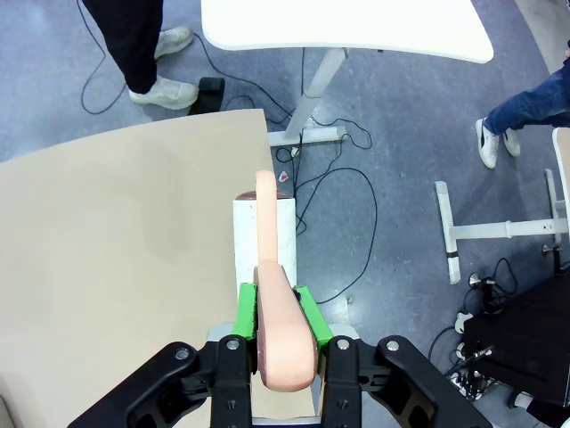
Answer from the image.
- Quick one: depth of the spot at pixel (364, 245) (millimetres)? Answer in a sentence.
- The spot at pixel (364, 245) lies at roughly 1410 mm from the camera.
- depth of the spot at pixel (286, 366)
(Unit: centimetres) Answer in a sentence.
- The estimated depth of the spot at pixel (286, 366) from the camera is 10.3 cm.
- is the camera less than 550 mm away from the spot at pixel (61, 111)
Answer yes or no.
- no
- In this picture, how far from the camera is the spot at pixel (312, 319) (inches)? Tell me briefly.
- The spot at pixel (312, 319) sits 5.0 in from the camera.
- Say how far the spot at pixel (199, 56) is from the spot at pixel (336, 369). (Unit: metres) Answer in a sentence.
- A string stretched from the spot at pixel (199, 56) to the spot at pixel (336, 369) would measure 1.563 m.
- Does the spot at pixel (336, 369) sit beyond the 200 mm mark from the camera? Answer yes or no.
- no
